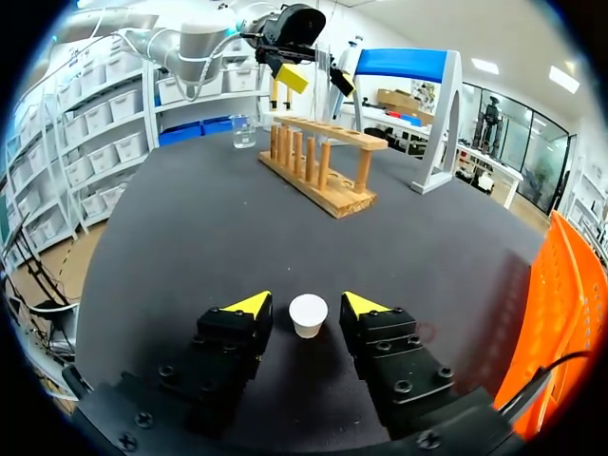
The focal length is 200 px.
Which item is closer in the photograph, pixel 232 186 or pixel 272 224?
pixel 272 224

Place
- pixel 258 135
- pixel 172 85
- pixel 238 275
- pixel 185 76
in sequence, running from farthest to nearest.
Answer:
1. pixel 172 85
2. pixel 258 135
3. pixel 185 76
4. pixel 238 275

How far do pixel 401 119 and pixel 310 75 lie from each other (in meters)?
1.327

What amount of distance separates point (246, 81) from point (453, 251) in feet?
6.309

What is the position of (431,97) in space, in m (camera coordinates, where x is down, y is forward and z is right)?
(-3.044, 3.502, 3.022)

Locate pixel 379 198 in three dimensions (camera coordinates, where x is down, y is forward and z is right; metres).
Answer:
(-0.034, 0.269, 0.100)

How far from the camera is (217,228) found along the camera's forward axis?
200 millimetres

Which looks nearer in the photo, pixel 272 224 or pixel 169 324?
pixel 169 324

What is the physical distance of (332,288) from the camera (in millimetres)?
146

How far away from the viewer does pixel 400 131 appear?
2.953 meters

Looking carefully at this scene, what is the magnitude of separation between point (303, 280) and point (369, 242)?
78 mm

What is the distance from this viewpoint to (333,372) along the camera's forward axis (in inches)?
3.67

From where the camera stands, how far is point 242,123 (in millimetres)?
424

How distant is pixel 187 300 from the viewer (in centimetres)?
12.6

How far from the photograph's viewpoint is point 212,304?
12.7 cm

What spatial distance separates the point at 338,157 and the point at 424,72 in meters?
0.260

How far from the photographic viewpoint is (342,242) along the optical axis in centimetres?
19.0

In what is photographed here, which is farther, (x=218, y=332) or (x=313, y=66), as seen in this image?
(x=313, y=66)

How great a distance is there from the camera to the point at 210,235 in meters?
0.191

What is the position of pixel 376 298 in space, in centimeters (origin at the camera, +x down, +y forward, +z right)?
(5.8, 13.8, 5.2)

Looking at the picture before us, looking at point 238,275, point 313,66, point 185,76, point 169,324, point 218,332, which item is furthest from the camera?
point 313,66

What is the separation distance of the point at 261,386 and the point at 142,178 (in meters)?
0.459

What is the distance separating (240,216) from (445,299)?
8.84 inches
